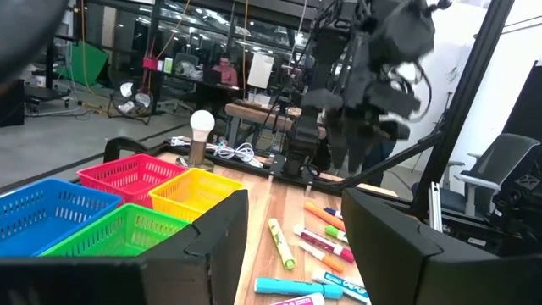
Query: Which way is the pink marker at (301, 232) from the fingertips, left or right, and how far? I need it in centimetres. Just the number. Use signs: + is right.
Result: +4.3
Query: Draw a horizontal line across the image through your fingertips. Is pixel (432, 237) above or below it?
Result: below
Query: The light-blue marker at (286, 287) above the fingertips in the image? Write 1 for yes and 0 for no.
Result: 0
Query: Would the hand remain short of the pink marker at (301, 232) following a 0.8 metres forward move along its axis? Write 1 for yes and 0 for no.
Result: 0
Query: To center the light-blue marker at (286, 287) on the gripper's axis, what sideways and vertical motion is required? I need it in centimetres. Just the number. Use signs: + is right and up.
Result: +0.7, -22.9
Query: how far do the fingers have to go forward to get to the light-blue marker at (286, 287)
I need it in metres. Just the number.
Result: 0.180
